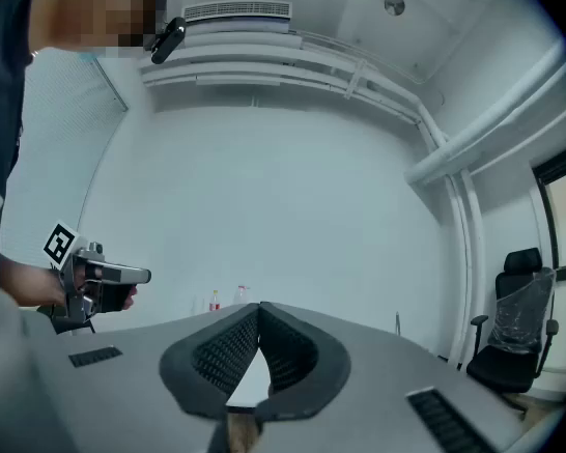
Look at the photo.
Prompt: Quick one: pixel (345, 180) or pixel (280, 228), which is farther out from the camera?
Response: Pixel (345, 180)

Prompt: Find the distance between pixel (257, 234) and the camera.
Response: Approx. 106 cm

Prompt: Depth-wise, which is further back, pixel (401, 277) or pixel (259, 280)?
Response: Pixel (401, 277)

Prompt: Pixel (249, 151) is how far from the camera?
Response: Approx. 120 cm

Prompt: In this photo, does pixel (120, 232) lie less than 40 cm from the point the shot was taken from?
Response: Nope

Prompt: Distance between pixel (259, 280) and pixel (257, 234) please
Response: Approx. 31 cm

